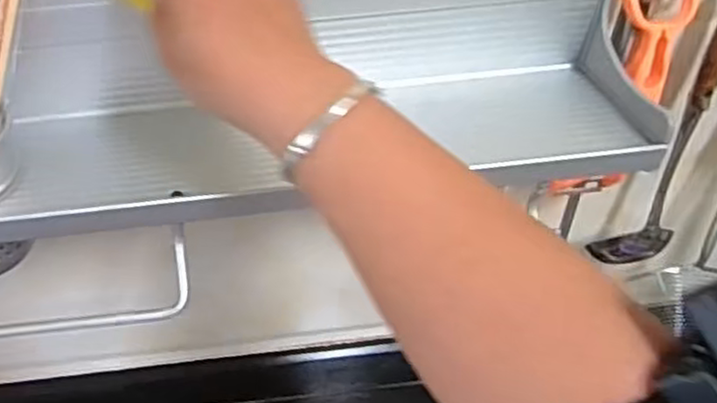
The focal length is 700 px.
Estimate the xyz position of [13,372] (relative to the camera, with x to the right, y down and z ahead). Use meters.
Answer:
(-0.315, 0.157, 0.589)

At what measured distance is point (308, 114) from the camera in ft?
1.005

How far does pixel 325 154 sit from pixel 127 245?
357mm

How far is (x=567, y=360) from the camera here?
0.260 metres

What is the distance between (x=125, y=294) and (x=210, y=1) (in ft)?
1.230

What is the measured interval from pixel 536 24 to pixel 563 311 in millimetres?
279

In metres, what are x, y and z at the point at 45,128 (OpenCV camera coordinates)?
(-0.189, -0.045, 0.394)

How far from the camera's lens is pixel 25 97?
41.2 centimetres

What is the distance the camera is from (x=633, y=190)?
65.7cm

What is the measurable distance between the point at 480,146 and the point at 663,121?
100 mm

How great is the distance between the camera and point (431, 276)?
283mm

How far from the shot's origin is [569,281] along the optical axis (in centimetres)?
26.9

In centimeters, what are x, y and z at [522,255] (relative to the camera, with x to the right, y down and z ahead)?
(5.6, 2.0, 27.3)

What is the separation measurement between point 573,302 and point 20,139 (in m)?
0.304

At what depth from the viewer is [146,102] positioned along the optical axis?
1.413 ft

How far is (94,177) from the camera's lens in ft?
1.335

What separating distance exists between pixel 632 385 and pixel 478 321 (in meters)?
0.052

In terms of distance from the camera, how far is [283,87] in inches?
11.93
